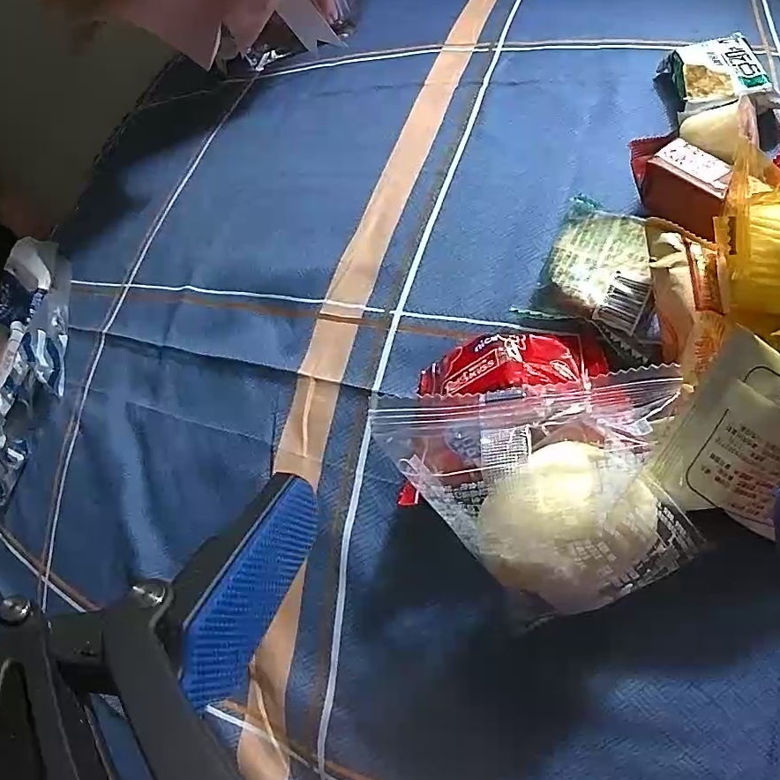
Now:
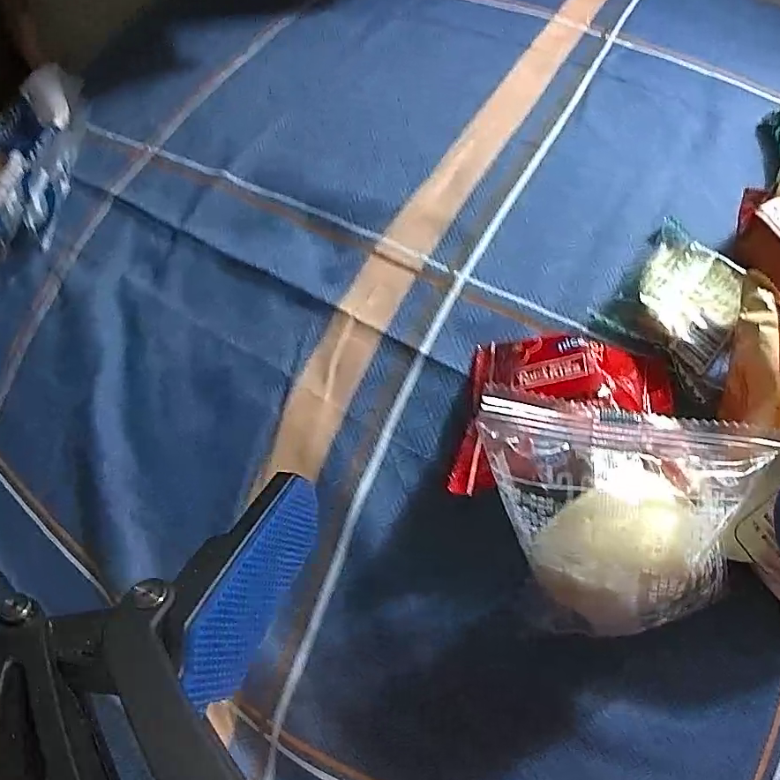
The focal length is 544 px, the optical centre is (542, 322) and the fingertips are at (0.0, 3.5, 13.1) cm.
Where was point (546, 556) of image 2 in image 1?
[476, 543]
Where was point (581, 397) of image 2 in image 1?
[496, 387]
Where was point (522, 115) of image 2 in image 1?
[427, 148]
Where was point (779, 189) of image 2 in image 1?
[680, 130]
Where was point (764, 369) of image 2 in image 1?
[681, 309]
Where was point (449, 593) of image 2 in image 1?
[439, 603]
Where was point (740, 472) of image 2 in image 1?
[647, 417]
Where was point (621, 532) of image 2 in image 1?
[532, 503]
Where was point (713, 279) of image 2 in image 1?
[624, 239]
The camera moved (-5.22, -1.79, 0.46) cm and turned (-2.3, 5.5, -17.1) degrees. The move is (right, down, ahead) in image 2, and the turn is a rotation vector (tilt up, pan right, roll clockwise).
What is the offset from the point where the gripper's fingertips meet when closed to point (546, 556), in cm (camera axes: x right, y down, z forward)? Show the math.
Same point in image 1: (476, 543)
Lens distortion: small
Without the rotation = (476, 543) rotated by (2.3, -5.5, 17.1) degrees = (365, 486)
Disparity in x = 365 - 546 = -181 px
Pixels from centre = 365 - 542 = -177 px
Depth = (focal length * move right - pixels from centre * move ahead) / disparity = (544 * (-5.22) - (-177) * 0.46) / (-181) = (-2839.68 - (-81.42)) / (-181) = -2758.26 / (-181) = 15.2 cm
Right of the camera ≈ 0.1 cm
Down from the camera ≈ 7.0 cm
From the fingertips = (right, down, depth) - fingertips = (0.1, 7.0, 15.2) - (0.0, 3.5, 13.1) = (0.1, 3.5, 2.1) cm
If I closed now, would that point be between the fingertips? no
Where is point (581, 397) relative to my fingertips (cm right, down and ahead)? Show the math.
Same point in image 1: (496, 387)
Lens distortion: small
Without the rotation = (496, 387) rotated by (2.3, -5.5, 17.1) degrees = (430, 342)
Disparity in x = 430 - 581 = -151 px
Pixels from centre = 430 - 542 = -112 px
Depth = (focal length * move right - pixels from centre * move ahead) / disparity = (544 * (-5.22) - (-112) * 0.46) / (-151) = (-2839.68 - (-51.52)) / (-151) = -2788.16 / (-151) = 18.5 cm
Right of the camera = (x - centre x) * depth / focal length = (581 - 542) * 18.5 / 544 = 1.3 cm
Down from the camera = (y - centre y) * depth / focal length = (397 - 322) * 18.5 / 544 = 2.6 cm
From the fingertips = (right, down, depth) - fingertips = (1.3, 2.6, 18.5) - (0.0, 3.5, 13.1) = (1.3, -0.9, 5.4) cm
If I closed now, would that point be between the fingertips? no
